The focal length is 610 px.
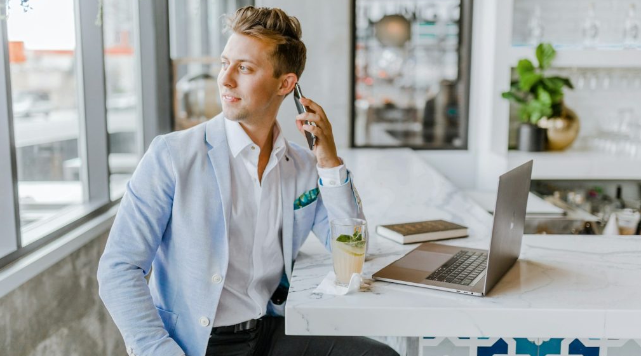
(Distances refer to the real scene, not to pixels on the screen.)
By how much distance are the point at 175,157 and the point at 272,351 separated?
575 millimetres

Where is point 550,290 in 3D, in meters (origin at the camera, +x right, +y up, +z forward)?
(0.49, -0.24, 1.30)

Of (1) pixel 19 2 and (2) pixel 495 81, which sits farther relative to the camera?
(2) pixel 495 81

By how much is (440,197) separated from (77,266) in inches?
56.4

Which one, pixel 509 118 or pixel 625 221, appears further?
pixel 509 118

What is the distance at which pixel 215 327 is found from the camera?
1509 millimetres

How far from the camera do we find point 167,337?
1.38 m

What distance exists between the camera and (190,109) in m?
3.58

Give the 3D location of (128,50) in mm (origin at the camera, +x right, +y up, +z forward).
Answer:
(-1037, 688, 3294)

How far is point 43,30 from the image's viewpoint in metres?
2.25

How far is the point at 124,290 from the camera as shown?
137 centimetres

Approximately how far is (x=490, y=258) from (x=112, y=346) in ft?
6.11

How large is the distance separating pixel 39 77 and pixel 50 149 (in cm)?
29

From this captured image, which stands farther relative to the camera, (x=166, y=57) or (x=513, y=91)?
(x=513, y=91)

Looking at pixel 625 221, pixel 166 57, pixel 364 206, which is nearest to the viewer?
pixel 364 206

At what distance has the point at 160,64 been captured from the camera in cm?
340

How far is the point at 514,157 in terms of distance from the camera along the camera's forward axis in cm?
402

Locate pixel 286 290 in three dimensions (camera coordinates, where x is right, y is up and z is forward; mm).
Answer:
(-94, -310, 1678)

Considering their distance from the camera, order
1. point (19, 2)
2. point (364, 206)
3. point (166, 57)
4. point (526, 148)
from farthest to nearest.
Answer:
point (526, 148)
point (166, 57)
point (364, 206)
point (19, 2)

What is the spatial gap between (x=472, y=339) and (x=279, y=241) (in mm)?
554

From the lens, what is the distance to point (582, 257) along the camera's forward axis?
5.17ft

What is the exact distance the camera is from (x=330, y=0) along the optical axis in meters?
4.40

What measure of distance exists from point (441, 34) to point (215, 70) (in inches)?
71.2
